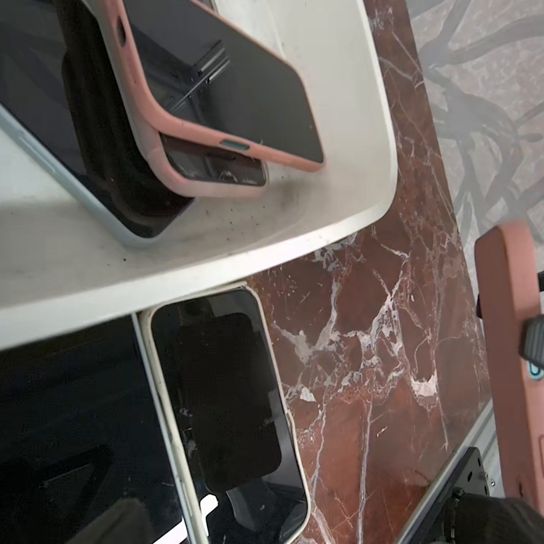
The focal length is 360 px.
[request] Work out how far the gripper fingertips are from the white storage box at (28, 274).
[reply] 0.149m.
